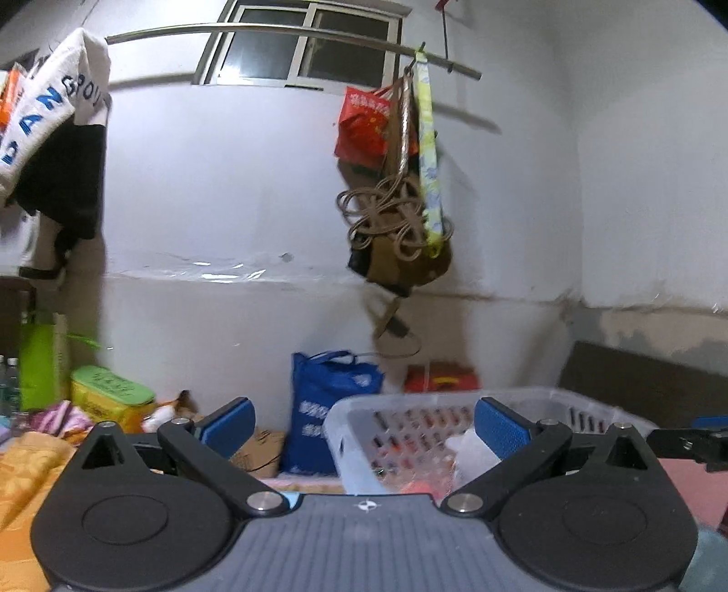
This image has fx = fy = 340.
**Could you estimate how far the blue bag is from the camera? Don't guess: give N/A if it isn't shown.**
The scene depth at the blue bag is 92.5 cm.

**distance camera the surface at [482, 335]**
The estimated depth of the surface at [482, 335] from the camera is 117.6 cm.

**So how far is the surface at [486, 143] from the green-lidded tin @ [109, 396]? Don't guess: give N/A if it isn't shown.**
The distance of the surface at [486, 143] from the green-lidded tin @ [109, 396] is about 153.6 cm.

**What's the 3D distance the surface at [336, 359] to the surface at [119, 184]?**
The distance separating the surface at [336, 359] and the surface at [119, 184] is roughly 94.9 cm.

